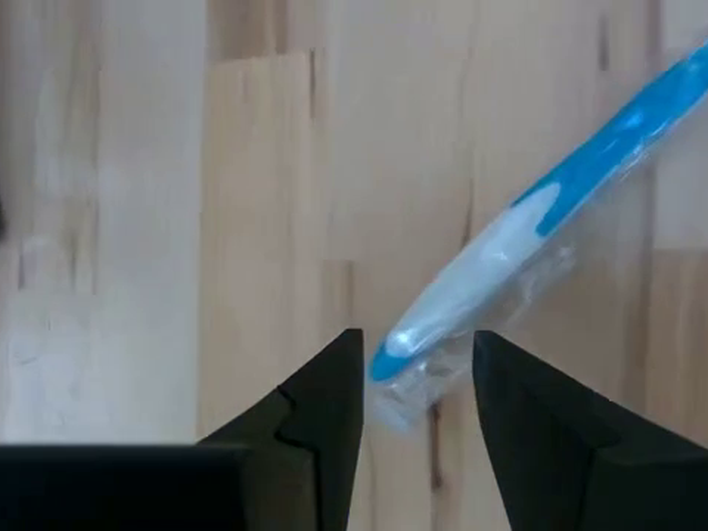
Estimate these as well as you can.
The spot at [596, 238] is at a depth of 11.7 cm.
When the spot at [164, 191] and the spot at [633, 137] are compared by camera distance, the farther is the spot at [164, 191].
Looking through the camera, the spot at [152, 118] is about 16.6 cm away.
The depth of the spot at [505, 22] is 12.5 cm.
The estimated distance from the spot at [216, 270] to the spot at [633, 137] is 12.4 cm.
